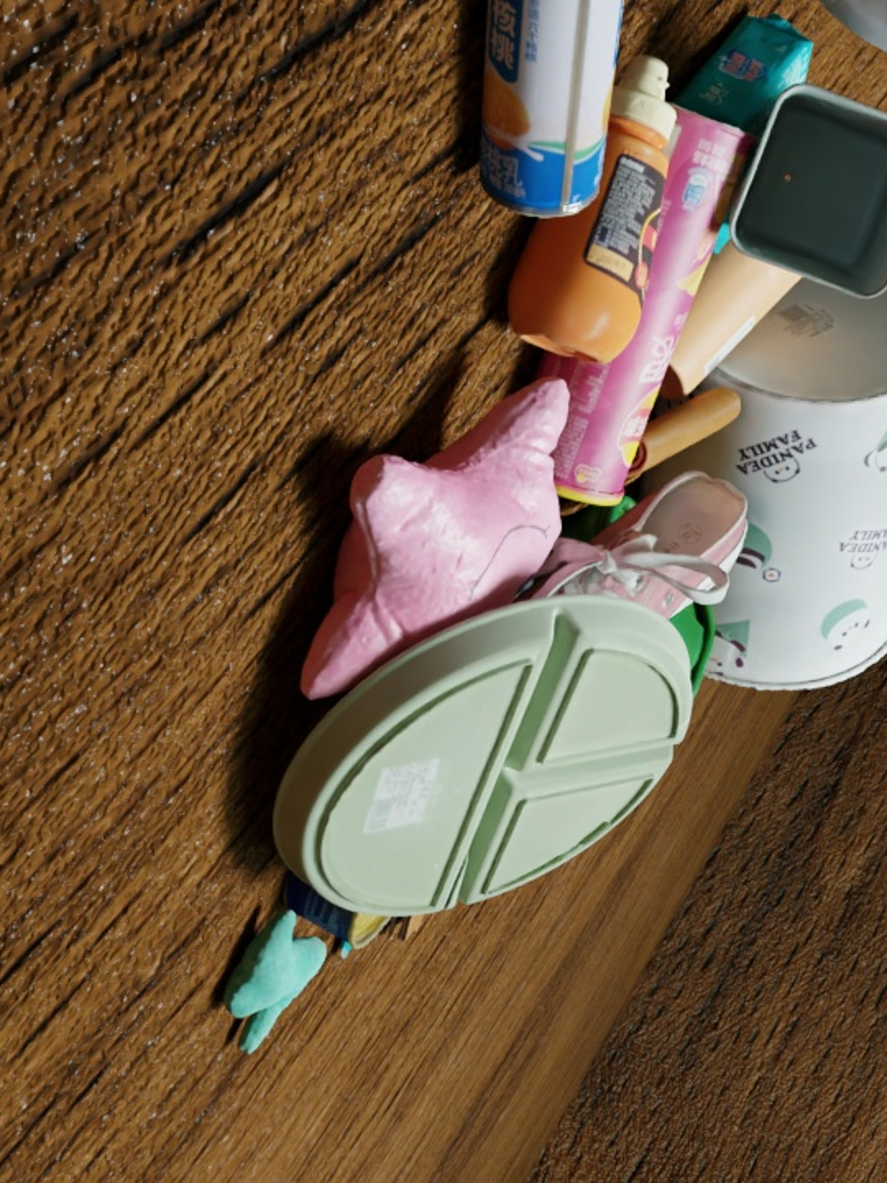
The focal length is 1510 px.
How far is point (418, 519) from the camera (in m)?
0.694
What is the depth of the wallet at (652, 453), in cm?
94.1
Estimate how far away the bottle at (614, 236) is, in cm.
74.3
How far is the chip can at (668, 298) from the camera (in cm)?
81.6
